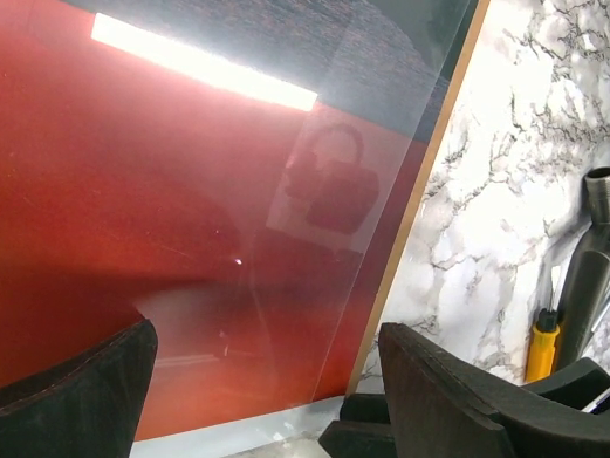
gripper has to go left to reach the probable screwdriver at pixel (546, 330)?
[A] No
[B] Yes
[A]
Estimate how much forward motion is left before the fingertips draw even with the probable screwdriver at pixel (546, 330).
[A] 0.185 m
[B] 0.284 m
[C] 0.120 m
[C]
